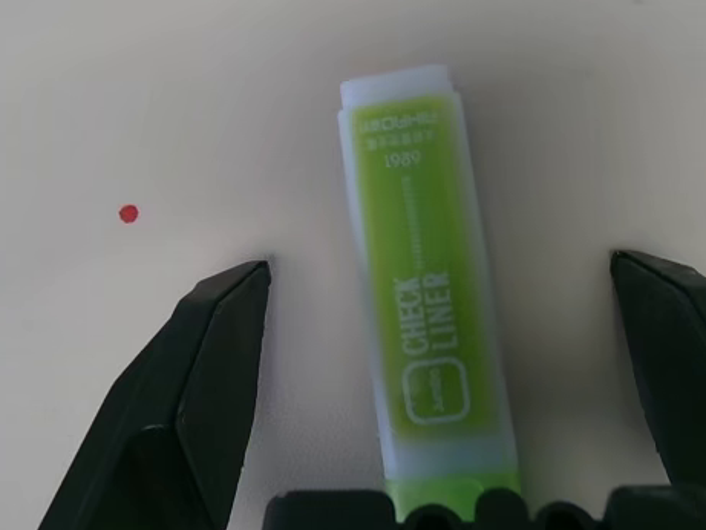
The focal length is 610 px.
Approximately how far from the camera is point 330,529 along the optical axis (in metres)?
0.063

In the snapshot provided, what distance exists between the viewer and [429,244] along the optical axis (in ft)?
0.382

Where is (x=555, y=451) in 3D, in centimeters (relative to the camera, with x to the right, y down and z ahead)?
(4.0, 3.7, 11.6)

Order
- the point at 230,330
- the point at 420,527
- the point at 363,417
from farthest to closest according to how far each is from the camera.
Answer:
the point at 363,417 > the point at 230,330 > the point at 420,527

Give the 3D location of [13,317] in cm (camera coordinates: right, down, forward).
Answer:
(-7.6, 1.2, 14.1)

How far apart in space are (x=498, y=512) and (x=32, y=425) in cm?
11.5

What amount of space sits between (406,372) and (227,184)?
2.22 inches

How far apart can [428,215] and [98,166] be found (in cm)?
7.6

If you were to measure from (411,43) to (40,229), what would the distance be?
0.093 m

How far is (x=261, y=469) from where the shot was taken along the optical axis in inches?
5.03

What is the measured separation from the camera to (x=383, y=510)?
0.064m

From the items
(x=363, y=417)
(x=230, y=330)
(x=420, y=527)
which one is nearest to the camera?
(x=420, y=527)

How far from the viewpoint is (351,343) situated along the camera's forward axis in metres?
0.126

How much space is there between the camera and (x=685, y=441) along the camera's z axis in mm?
87

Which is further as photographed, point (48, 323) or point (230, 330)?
point (48, 323)

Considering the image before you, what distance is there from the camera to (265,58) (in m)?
0.134

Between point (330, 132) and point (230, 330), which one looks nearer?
point (230, 330)

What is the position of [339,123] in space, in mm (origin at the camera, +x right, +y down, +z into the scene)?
(-3, -30, 129)

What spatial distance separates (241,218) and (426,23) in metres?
0.057

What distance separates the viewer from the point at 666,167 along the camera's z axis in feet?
0.376

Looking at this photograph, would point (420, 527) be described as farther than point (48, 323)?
No

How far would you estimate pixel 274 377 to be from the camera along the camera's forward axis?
129 mm

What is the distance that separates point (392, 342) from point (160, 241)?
0.057 m
